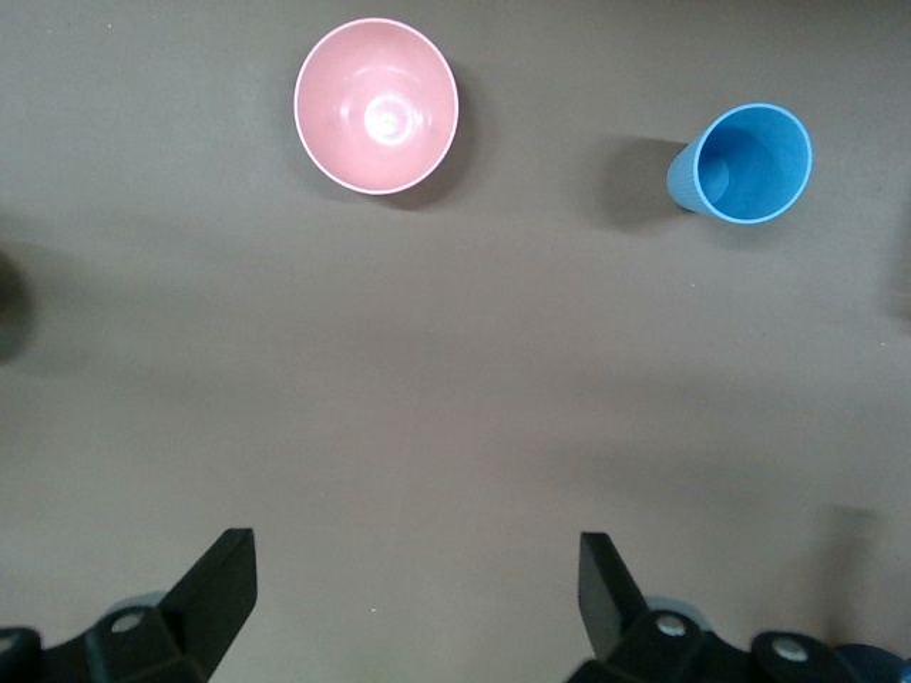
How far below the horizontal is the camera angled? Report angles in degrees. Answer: 78 degrees
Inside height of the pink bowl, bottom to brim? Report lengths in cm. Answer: 4.5 cm
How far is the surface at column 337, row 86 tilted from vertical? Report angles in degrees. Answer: 40 degrees
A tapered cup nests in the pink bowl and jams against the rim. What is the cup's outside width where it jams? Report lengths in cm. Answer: 12.5 cm
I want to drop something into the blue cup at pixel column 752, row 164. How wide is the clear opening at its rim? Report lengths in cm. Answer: 7.8 cm
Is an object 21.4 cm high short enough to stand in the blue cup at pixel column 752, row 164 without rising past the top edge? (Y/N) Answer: N
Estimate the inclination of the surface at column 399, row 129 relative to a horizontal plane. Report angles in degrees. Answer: 5 degrees
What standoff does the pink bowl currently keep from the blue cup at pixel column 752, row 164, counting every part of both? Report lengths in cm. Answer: 17.6 cm
